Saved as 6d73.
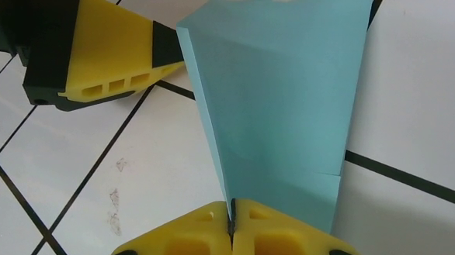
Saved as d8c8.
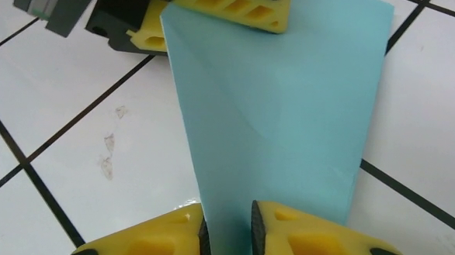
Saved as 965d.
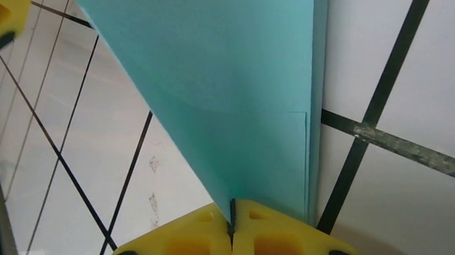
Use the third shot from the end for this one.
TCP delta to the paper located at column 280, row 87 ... Right by 2 centimeters, then up by 2 centimeters, then forward by 6 centimeters
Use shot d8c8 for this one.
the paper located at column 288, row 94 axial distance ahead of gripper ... 6 centimeters
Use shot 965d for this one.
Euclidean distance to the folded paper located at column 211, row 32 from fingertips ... 6 centimeters
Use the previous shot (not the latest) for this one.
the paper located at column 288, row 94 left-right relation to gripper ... Right
